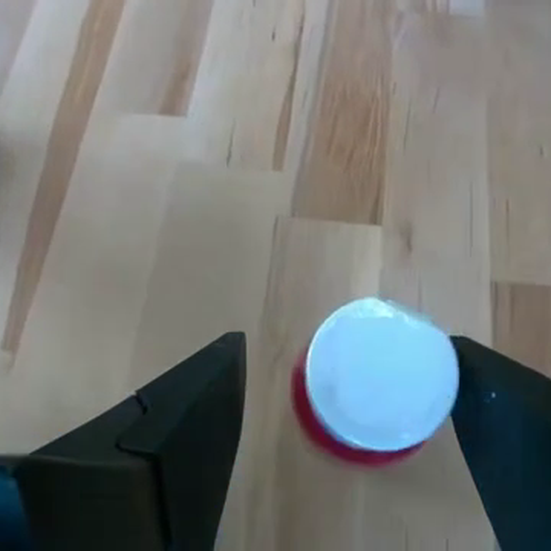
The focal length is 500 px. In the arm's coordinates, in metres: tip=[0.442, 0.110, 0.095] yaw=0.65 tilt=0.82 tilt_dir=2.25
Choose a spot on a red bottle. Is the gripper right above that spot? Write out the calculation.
Red bottle: at (375, 381)
Going straight down, the gripper lands at: (349, 365)
Gap right in the picture ≈ 0.003 m
Gap up in the picture ≈ -0.009 m
Picture right, in the arm's axes = (cos(yaw), sin(yaw)) = (cos(0.65), sin(0.65)) = (0.796, 0.605)
Picture up, in the arm's axes = (-sin(yaw), cos(yaw)) = (-0.605, 0.796)
Move = gap right × picture right + gap up × picture up = 0.003 × (0.796, 0.605) + (-0.009) × (-0.605, 0.796) = (0.008, -0.005) m
Goal = tip + move = (0.442, 0.110) + (0.008, -0.005) = (0.450, 0.105) m
Length of the move = √(0.008² + (-0.005)²) = 0.009 m
Lined up (within 0.02 m)? 0.009 < 0.02, so yes
